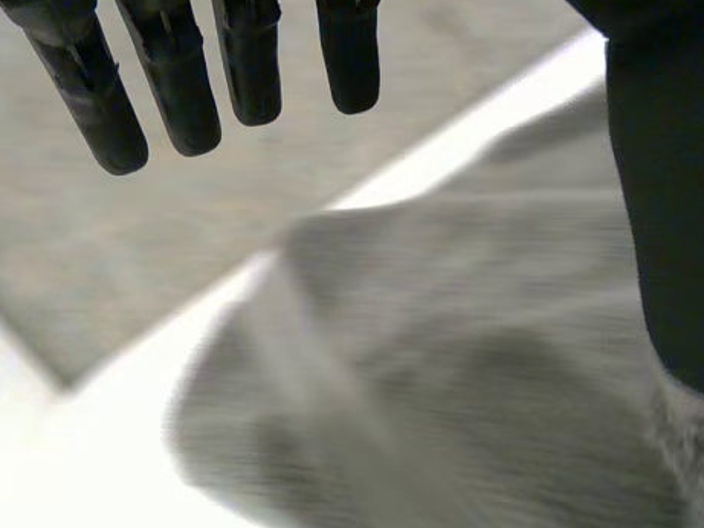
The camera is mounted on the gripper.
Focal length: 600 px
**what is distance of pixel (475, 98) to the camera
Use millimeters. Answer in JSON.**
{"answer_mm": 710}

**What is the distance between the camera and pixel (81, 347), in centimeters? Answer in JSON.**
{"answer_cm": 68.0}

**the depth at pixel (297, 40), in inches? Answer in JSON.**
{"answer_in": 26.0}

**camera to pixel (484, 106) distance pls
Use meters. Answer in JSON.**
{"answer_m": 0.694}

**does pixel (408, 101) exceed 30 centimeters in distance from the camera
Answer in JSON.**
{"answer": true}

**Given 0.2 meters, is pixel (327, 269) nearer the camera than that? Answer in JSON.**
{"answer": false}

